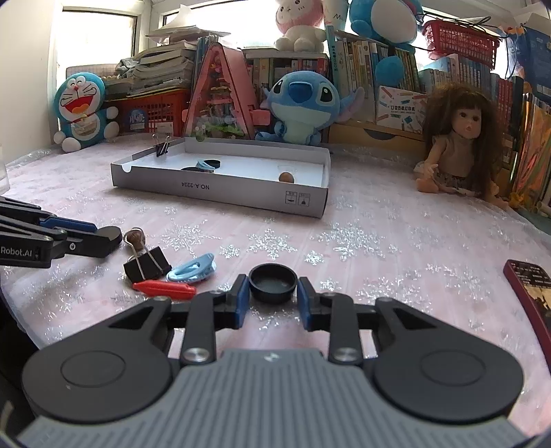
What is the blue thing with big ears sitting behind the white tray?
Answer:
A plush toy
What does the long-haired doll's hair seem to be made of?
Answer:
It seems to be made of brown synthetic fibre.
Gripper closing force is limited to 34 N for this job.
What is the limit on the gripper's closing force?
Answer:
34 N
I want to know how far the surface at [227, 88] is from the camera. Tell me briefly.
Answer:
504 mm or so.
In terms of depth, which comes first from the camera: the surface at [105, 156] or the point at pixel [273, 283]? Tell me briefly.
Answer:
Closer: the point at pixel [273, 283]
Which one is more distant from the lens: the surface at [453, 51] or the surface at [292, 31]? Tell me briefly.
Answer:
Looks like the surface at [292, 31].
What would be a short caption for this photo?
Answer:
Robot gripper at a cluttered table with toys
